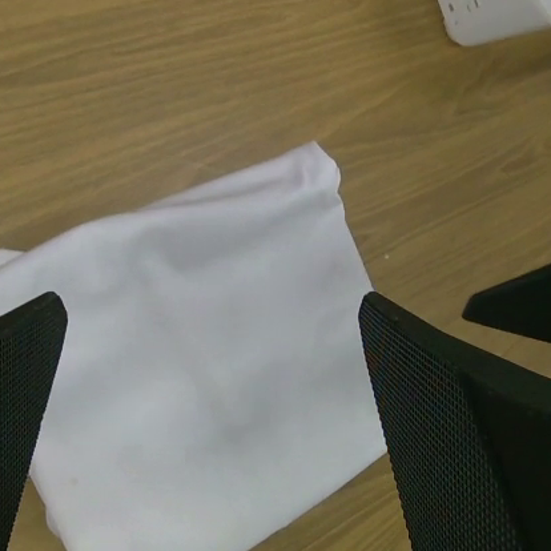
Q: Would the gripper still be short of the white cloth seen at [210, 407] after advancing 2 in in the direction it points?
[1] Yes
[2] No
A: 2
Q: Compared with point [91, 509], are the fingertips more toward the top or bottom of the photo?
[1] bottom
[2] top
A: 2
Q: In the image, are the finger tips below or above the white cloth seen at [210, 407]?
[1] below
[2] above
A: 2
